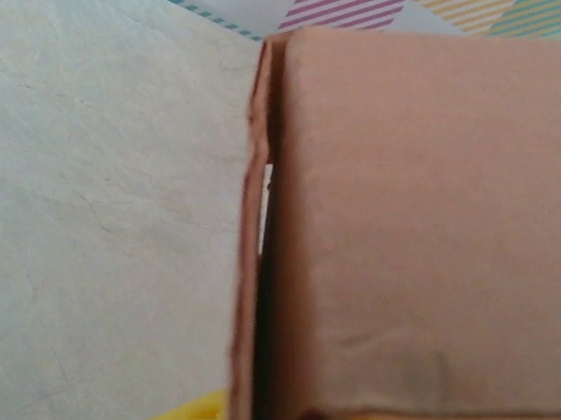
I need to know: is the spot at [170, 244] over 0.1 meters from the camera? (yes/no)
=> Yes.
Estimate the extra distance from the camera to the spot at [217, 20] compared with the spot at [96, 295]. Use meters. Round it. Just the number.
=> 0.22
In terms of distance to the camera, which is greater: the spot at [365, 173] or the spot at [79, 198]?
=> spot at [79, 198]
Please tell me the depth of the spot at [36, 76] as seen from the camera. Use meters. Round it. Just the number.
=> 0.24
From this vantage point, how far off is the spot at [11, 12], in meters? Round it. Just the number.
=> 0.26
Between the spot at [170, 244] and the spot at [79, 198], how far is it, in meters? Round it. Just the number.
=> 0.05
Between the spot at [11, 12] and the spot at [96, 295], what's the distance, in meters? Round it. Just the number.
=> 0.18
